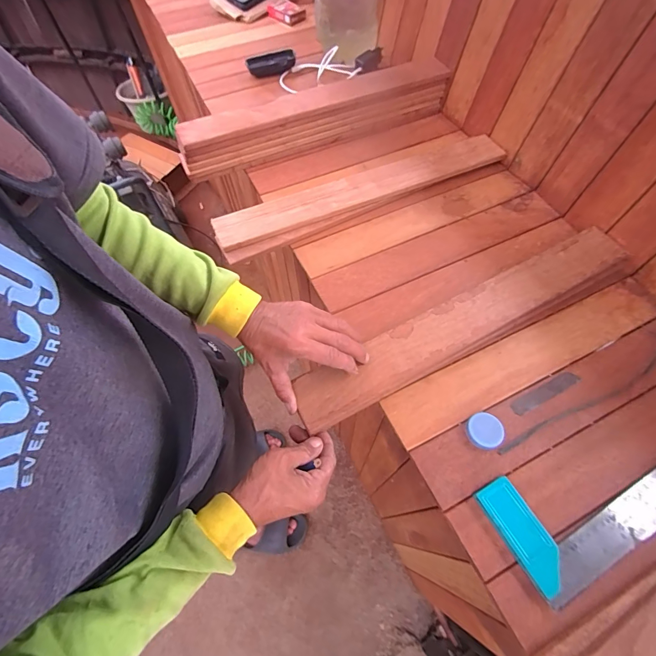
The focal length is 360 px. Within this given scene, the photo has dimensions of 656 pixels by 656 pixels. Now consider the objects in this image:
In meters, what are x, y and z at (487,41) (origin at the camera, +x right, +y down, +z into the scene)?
(0.267, -0.479, 0.594)

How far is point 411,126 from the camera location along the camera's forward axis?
0.707 metres

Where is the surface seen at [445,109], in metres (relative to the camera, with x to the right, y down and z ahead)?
(0.235, -0.438, 0.712)

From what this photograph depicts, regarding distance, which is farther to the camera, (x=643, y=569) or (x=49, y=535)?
(x=643, y=569)

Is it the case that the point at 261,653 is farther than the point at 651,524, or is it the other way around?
the point at 261,653

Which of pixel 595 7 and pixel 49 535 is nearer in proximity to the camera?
pixel 49 535

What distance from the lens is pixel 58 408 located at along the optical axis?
0.635 ft

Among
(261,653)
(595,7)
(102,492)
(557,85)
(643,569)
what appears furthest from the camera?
(261,653)

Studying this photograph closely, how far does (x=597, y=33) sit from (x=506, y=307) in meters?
0.376

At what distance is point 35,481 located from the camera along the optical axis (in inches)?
6.82

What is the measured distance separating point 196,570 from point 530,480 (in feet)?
1.110

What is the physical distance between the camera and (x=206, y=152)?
23.55 inches

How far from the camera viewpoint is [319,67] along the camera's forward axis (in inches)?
31.19

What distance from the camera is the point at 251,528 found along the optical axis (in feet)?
1.058

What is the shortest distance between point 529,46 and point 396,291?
16.86 inches

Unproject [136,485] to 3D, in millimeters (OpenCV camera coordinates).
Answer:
(-137, 112, 254)

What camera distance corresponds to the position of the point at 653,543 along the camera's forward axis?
0.346 m

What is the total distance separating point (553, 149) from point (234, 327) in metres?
0.557

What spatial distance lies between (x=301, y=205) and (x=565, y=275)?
1.286ft

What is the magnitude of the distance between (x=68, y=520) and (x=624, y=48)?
73.3 centimetres

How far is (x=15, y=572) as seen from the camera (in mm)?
171

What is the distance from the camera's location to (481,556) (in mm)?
348

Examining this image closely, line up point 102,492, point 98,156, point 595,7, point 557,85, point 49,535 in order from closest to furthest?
point 49,535 < point 102,492 < point 98,156 < point 595,7 < point 557,85
